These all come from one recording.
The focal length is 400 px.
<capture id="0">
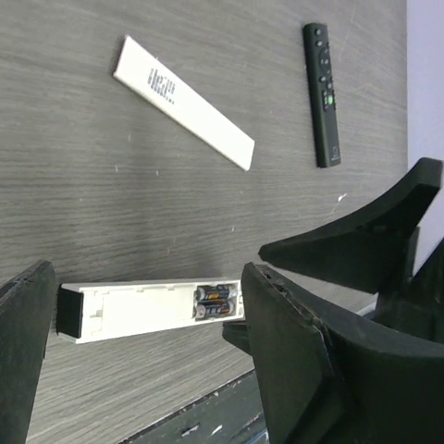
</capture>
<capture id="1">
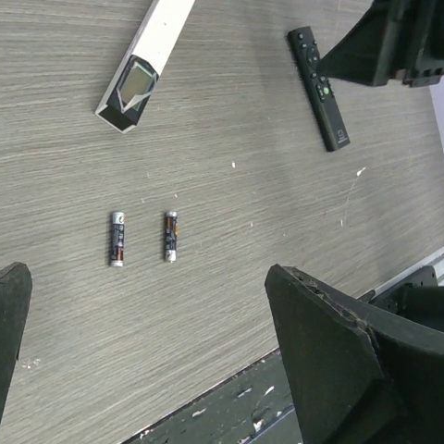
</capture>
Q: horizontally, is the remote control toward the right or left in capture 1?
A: right
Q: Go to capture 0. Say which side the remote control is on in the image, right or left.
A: left
